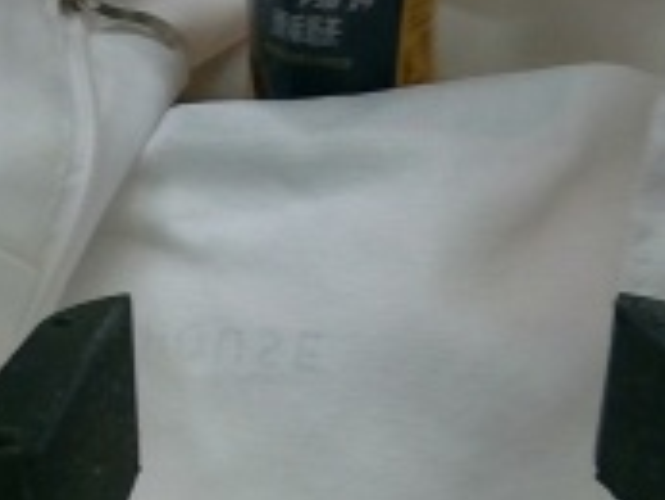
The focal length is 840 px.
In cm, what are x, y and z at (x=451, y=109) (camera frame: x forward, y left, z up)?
(20.1, -2.8, 3.3)

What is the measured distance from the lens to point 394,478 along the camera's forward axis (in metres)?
0.175

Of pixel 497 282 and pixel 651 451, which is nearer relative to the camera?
pixel 651 451

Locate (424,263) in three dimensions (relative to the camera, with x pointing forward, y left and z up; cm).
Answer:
(18.4, -2.0, -0.3)

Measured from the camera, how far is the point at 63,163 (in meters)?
0.198

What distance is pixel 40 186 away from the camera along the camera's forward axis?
192 mm

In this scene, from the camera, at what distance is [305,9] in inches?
8.16

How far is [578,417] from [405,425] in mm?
36

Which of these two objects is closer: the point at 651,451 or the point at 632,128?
the point at 651,451

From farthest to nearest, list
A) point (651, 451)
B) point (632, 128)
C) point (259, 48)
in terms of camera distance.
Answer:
point (259, 48)
point (632, 128)
point (651, 451)

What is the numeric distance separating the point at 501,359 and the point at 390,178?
0.159ft

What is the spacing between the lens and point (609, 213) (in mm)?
198

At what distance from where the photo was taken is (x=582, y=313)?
18.5 centimetres

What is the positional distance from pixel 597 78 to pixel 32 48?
142 millimetres

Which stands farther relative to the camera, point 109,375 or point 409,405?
point 409,405

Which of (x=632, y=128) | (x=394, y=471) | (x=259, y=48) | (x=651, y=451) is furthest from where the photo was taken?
(x=259, y=48)

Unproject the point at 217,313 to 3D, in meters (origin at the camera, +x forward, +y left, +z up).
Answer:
(0.202, 0.028, -0.016)

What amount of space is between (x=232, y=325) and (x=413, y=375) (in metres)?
0.047

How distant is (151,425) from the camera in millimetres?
201

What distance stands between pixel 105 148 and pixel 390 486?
0.109 metres

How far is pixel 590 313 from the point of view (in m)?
0.186

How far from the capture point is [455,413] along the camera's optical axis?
0.574 feet
